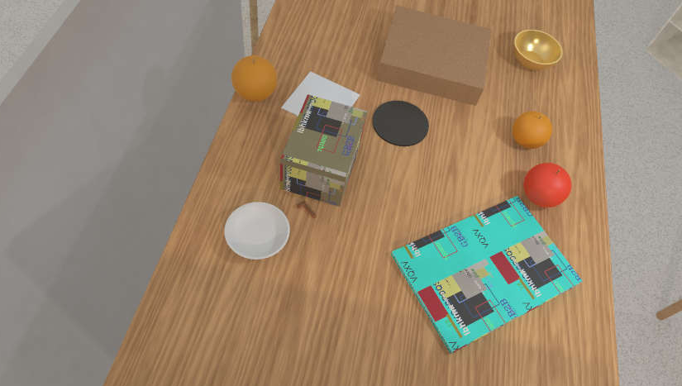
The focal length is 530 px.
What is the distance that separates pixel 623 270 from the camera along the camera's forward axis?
5.826 feet

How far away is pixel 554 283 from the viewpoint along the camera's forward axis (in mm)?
795

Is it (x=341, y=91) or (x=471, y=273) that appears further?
(x=341, y=91)

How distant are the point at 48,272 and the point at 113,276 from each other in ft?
0.837

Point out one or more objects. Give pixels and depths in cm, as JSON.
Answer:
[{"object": "box", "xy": [321, 150], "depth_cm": 78.4}, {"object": "bowl", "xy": [257, 231], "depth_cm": 79.5}, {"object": "book", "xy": [484, 272], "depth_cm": 79.3}]

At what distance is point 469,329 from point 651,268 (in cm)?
136.8

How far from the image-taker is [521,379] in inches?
28.48

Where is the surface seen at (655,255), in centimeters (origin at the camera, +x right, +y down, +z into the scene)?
(109.2, 21.8, 182.0)

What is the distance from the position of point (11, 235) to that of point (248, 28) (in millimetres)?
1647

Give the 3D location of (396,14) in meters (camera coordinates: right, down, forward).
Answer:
(0.108, -0.347, 1.022)

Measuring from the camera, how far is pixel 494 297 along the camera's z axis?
0.774 meters

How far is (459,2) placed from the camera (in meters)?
1.134

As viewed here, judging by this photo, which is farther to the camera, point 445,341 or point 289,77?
point 289,77

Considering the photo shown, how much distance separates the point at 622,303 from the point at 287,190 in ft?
4.514

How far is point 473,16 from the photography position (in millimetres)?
1116

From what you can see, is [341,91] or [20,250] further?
[341,91]

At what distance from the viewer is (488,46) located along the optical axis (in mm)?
1001

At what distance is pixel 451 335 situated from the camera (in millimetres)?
736
